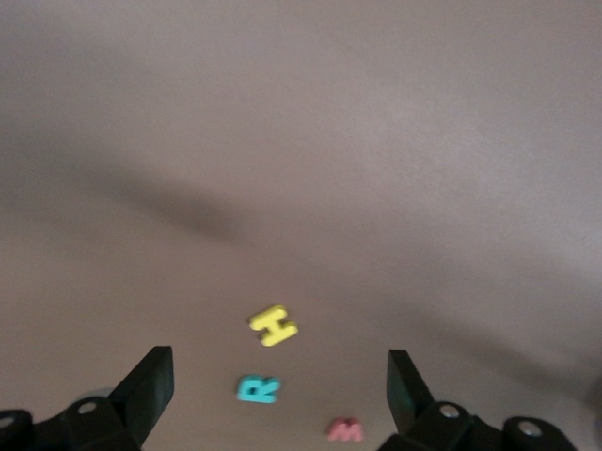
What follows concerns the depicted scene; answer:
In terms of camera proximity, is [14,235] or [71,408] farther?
[14,235]

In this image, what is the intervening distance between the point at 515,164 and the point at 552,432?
268mm

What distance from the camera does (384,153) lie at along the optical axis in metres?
0.293

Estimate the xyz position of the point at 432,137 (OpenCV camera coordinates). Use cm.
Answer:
(10.3, -7.4, 29.3)

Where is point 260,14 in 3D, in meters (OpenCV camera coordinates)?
(-0.030, -0.148, 0.249)

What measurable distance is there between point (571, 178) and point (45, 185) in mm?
432

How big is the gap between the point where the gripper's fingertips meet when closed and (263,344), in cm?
18.0

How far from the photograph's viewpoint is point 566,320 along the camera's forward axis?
14.66 inches

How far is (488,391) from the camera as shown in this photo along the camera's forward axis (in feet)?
1.281

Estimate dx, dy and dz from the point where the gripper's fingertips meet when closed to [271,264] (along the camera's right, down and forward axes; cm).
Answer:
(-1.7, -3.2, 14.7)

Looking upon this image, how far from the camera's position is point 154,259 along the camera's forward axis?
0.297 meters

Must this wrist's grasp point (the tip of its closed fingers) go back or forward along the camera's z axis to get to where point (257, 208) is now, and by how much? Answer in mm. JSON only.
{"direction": "forward", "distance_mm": 130}

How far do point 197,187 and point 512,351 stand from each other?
353mm

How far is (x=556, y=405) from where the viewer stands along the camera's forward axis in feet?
1.344

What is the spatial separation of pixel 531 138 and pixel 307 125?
19.1 centimetres

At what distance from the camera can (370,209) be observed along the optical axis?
1.007ft

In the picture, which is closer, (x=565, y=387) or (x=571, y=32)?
(x=571, y=32)

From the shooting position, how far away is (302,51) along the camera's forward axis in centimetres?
26.0

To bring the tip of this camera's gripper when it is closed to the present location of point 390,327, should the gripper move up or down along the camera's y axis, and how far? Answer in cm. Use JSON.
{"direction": "down", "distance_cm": 3.1}

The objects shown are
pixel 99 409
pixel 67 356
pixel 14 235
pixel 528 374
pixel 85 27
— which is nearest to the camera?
pixel 99 409

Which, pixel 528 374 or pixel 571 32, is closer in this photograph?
pixel 571 32

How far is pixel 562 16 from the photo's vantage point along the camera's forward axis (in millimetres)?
275

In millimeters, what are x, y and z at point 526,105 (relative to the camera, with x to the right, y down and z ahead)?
(181, -101, 294)

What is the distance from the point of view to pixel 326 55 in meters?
0.263

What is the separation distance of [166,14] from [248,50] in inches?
2.29

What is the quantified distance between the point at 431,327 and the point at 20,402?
383 millimetres

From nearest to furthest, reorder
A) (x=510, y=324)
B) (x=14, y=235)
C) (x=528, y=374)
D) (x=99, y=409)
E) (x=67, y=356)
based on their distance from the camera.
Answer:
1. (x=99, y=409)
2. (x=14, y=235)
3. (x=67, y=356)
4. (x=510, y=324)
5. (x=528, y=374)
